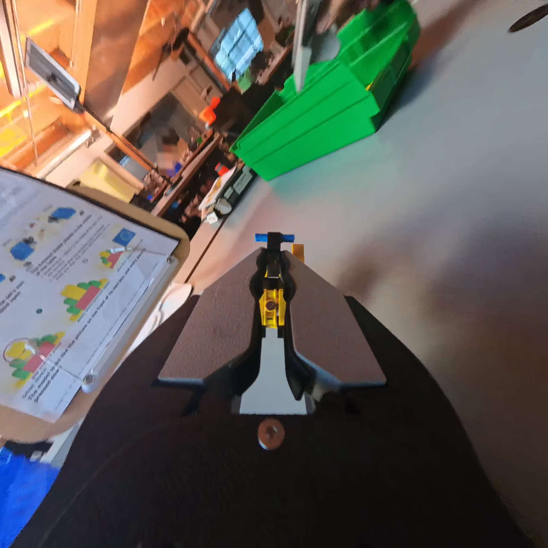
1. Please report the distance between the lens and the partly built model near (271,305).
Roughly 13.8 centimetres.
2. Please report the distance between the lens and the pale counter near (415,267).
Roughly 17.3 centimetres.
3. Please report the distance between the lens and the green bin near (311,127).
Roughly 36.2 centimetres.
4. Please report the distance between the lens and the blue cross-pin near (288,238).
Roughly 13.6 centimetres.
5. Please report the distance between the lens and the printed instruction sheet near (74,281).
Roughly 33.7 centimetres.
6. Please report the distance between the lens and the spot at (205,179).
Roughly 201.2 centimetres.
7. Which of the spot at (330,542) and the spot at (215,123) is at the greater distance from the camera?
The spot at (215,123).
